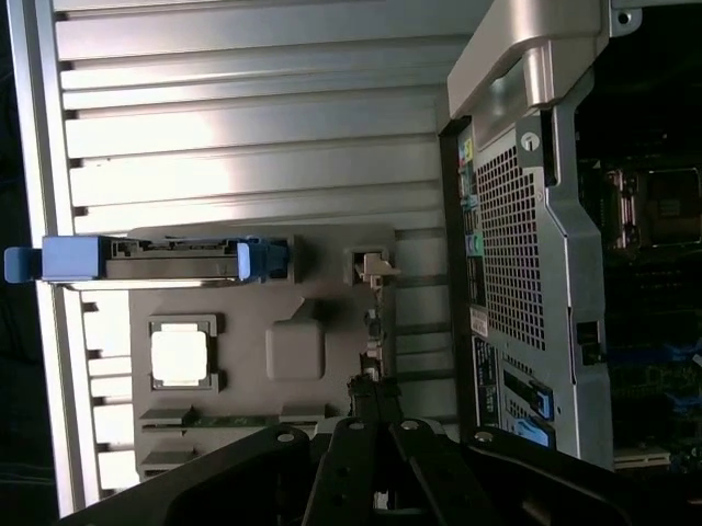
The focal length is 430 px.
Of the two, the surface at column 699, row 198 and the surface at column 275, row 255, which is closest to the camera? Tell me briefly.
=> The surface at column 275, row 255 is in front.
Of the two, the surface at column 688, row 402 and the surface at column 507, row 308, which is closest to the camera? Tell me briefly.
=> The surface at column 507, row 308 is in front.
Find the depth of the surface at column 609, row 169. Tell me briefly.
=> About 339 mm from the camera.
Range to the surface at column 592, row 168? Tell me briefly.
=> I'd say 340 mm.
Work out how far the surface at column 486, row 386 is from the camera's viewpoint. Tell me briefly.
=> Maybe 348 mm.
What's the as-the-crow-flies distance from the surface at column 275, row 255 to the surface at column 507, row 308? Tell me briefly.
=> Best guess: 147 mm.
